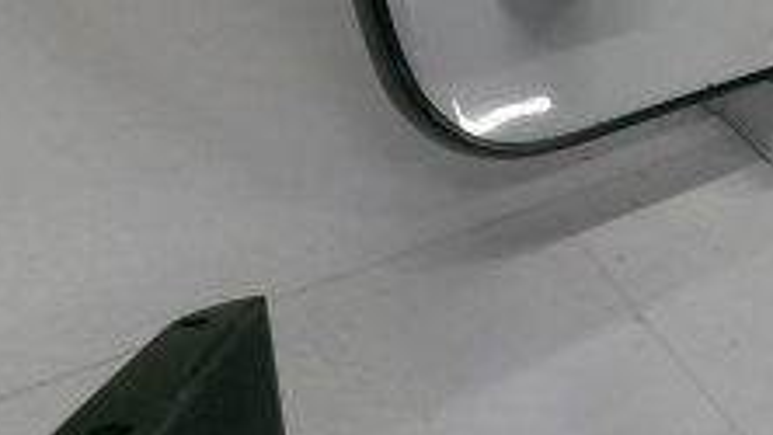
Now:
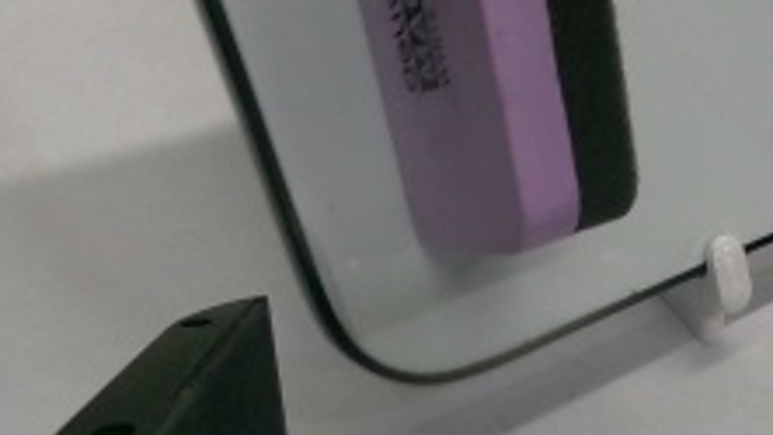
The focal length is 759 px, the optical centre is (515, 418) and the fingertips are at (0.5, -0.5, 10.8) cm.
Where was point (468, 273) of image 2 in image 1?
[546, 29]
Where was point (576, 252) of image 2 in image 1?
[655, 27]
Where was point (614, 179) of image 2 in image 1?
out of view
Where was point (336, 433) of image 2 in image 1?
[388, 225]
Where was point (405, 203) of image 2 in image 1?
out of view
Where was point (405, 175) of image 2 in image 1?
out of view
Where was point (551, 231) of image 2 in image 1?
out of view
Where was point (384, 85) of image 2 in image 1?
out of view
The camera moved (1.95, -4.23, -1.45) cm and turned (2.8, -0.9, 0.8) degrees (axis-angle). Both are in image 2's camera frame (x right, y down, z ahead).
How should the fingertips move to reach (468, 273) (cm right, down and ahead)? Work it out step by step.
Match in image 1: (546, 29)
Lens distortion: small
Corrected for the turn = (546, 29) rotated by (-2.8, 0.9, -0.8) degrees = (552, 74)
Parallax in y = 74 - 273 = -199 px
Pixels from centre = 74 - 418 = -344 px
Depth = (focal length * move down - pixels from centre * move ahead) / parallax = (759 * (-4.23) - (-344) * (-1.45)) / (-199) = (-3210.57 - 498.8) / (-199) = -3709.37 / (-199) = 18.6 cm
Right of the camera = (x - centre x) * depth / focal length = (468 - 515) * 18.6 / 759 = -1.2 cm
Down from the camera = (y - centre y) * depth / focal length = (273 - 418) * 18.6 / 759 = -3.6 cm
Offset = (right, down, depth) - fingertips = (-1.2, -3.6, 18.6) - (0.5, -0.5, 10.8) = (-1.7, -3.1, 7.8) cm
Between the fingers? no
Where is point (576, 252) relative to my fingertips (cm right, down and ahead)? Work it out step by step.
Match in image 1: (655, 27)
Lens distortion: small
Corrected for the turn = (655, 27) rotated by (-2.8, 0.9, -0.8) degrees = (659, 70)
Parallax in y = 70 - 252 = -182 px
Pixels from centre = 70 - 418 = -348 px
Depth = (focal length * move down - pixels from centre * move ahead) / parallax = (759 * (-4.23) - (-348) * (-1.45)) / (-182) = (-3210.57 - 504.6) / (-182) = -3715.17 / (-182) = 20.4 cm
Right of the camera = (x - centre x) * depth / focal length = (576 - 515) * 20.4 / 759 = 1.6 cm
Down from the camera = (y - centre y) * depth / focal length = (252 - 418) * 20.4 / 759 = -4.5 cm
Offset = (right, down, depth) - fingertips = (1.6, -4.5, 20.4) - (0.5, -0.5, 10.8) = (1.1, -4.0, 9.6) cm
Between the fingers? no
